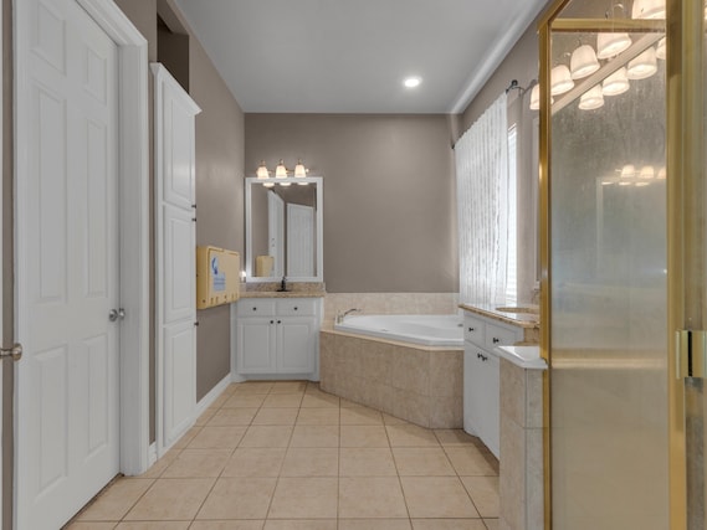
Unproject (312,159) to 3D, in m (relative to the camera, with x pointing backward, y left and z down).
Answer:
(-4.53, 0.44, -1.12)

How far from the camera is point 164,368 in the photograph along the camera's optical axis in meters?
2.42

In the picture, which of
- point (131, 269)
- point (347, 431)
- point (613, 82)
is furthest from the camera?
point (347, 431)

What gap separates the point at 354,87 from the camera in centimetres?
393

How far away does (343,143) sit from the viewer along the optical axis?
4.54 m

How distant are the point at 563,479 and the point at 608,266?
662 mm

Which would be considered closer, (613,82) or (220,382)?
(613,82)

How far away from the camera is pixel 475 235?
3.85 m

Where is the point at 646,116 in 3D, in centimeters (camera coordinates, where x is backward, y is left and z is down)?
(-93, -63, -32)

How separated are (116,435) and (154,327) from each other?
567 mm

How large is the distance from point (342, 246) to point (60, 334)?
309cm

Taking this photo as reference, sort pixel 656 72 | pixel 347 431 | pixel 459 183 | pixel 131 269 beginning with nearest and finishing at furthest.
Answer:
pixel 656 72
pixel 131 269
pixel 347 431
pixel 459 183

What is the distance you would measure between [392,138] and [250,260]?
6.51ft

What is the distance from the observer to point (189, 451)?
98.4 inches

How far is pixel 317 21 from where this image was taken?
2.92m

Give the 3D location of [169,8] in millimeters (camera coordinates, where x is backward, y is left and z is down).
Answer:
(-2648, 1153, -1611)

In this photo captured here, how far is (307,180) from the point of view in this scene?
448 centimetres

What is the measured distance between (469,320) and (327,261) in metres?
2.13

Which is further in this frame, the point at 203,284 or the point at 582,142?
the point at 203,284

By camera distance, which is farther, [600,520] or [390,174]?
[390,174]

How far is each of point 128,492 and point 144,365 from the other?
0.59 metres

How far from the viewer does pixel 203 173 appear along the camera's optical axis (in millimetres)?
3265

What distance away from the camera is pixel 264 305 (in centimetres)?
403
